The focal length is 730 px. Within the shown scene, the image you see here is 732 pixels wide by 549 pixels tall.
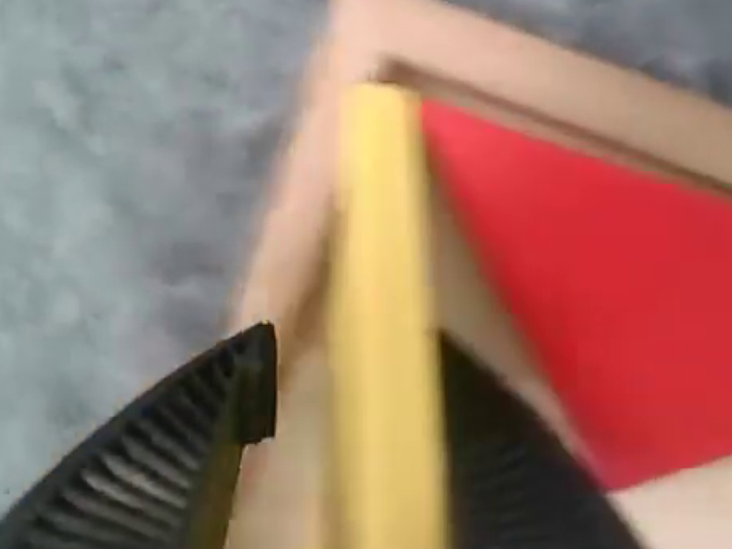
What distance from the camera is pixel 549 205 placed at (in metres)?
0.12

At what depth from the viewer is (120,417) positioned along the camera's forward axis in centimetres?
9.8

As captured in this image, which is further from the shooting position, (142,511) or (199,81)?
(199,81)

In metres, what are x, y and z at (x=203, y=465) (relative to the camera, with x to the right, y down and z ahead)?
(-0.020, 0.024, 0.092)

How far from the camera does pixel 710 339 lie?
4.53 inches

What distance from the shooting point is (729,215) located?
11.2cm

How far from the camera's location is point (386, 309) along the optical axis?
0.11 m

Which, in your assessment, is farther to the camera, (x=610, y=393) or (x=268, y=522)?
(x=268, y=522)

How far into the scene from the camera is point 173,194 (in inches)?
5.42

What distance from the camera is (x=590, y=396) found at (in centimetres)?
12.2

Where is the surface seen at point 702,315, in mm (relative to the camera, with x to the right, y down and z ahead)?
(50, 6, 115)

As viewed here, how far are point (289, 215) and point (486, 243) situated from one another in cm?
3.4

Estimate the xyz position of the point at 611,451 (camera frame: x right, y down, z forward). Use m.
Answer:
(0.039, 0.028, 0.122)

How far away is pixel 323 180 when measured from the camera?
123 mm

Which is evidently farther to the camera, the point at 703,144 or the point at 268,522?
the point at 268,522

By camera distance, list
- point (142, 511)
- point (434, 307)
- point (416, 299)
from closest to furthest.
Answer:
point (142, 511), point (416, 299), point (434, 307)

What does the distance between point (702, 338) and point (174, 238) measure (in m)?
0.09

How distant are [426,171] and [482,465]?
50mm

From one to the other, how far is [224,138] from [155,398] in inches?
1.95

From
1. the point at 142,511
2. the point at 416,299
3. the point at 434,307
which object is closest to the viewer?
the point at 142,511

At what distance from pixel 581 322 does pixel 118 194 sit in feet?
0.28

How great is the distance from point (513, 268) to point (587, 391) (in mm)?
22

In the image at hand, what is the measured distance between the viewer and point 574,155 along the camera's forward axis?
11.9 centimetres
